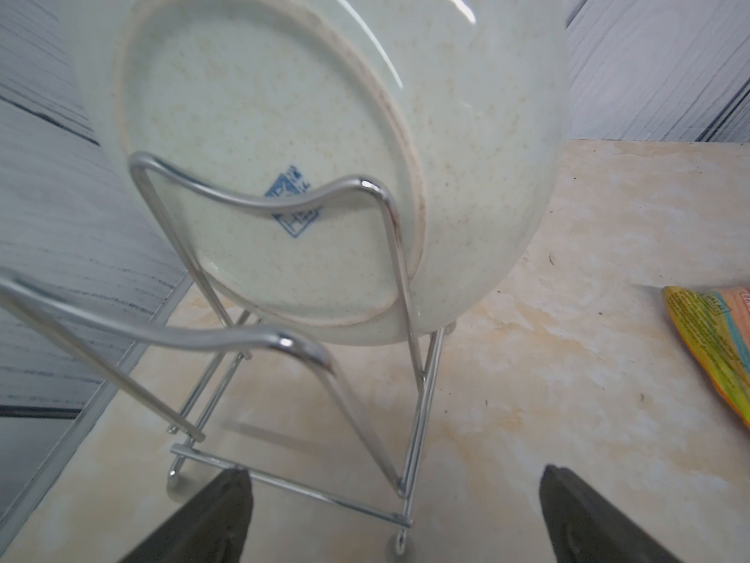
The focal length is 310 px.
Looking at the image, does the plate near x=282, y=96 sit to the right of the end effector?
No

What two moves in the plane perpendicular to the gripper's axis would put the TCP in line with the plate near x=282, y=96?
2.6 centimetres to the left; 9.5 centimetres up

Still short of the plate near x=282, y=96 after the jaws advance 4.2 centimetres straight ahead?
No

